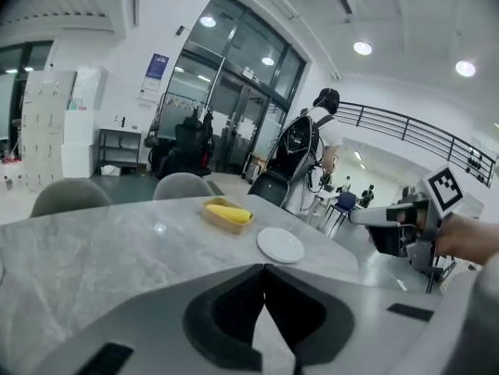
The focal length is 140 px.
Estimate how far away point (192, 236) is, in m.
0.36
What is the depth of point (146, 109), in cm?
191.0
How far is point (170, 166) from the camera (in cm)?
208.6
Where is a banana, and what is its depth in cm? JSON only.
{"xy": [227, 213], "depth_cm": 45.2}
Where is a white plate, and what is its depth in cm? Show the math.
Position in the image: (280, 243)
Endpoints: (257, 234), (302, 257)
Apparent size = √((302 − 257)² + (257 − 234)²) = 51 px
Physical size ≈ 16.8 cm
Distance = focal length × physical size ÷ apparent size = 140 × 16.8 ÷ 51 = 46.1 cm
